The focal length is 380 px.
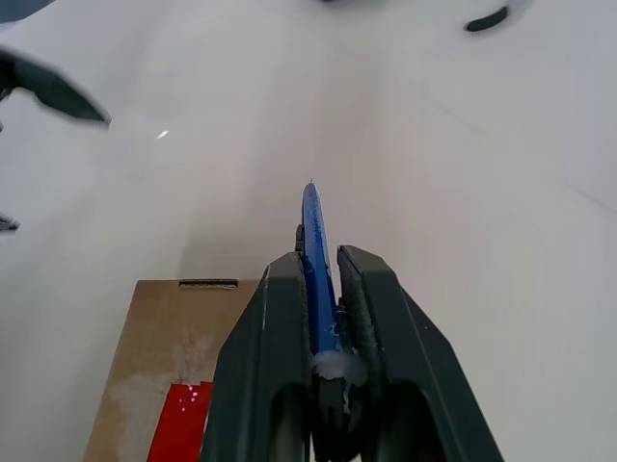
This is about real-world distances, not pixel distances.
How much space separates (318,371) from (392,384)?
0.040 ft

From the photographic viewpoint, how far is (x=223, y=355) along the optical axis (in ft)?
0.20

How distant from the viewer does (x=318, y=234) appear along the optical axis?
0.10m

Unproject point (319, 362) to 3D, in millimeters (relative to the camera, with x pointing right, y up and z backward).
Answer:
(3, -22, -62)

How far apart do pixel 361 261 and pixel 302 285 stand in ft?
0.05

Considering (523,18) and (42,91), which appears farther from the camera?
(523,18)

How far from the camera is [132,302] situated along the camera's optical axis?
0.620 ft

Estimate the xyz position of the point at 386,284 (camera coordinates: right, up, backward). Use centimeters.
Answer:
(1.6, -1.0, -7.1)

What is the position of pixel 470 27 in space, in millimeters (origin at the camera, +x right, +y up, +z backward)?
(151, 180, -333)

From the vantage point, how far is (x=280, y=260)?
0.275ft

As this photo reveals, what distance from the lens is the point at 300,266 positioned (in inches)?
3.15

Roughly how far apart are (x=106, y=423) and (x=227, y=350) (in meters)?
0.14

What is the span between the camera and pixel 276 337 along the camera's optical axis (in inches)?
2.40

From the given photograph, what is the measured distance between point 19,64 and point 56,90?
20mm

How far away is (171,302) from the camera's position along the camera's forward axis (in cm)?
18.6

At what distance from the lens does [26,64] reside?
19.9 centimetres

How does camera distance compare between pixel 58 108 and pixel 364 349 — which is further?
pixel 58 108

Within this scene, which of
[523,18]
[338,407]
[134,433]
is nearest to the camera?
[338,407]

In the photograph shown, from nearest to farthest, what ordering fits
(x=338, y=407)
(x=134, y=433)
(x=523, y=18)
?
(x=338, y=407) → (x=134, y=433) → (x=523, y=18)

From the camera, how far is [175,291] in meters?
0.19

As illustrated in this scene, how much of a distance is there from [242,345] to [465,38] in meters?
0.36

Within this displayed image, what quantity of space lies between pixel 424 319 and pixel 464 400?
0.58 inches

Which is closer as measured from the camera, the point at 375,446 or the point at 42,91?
the point at 375,446
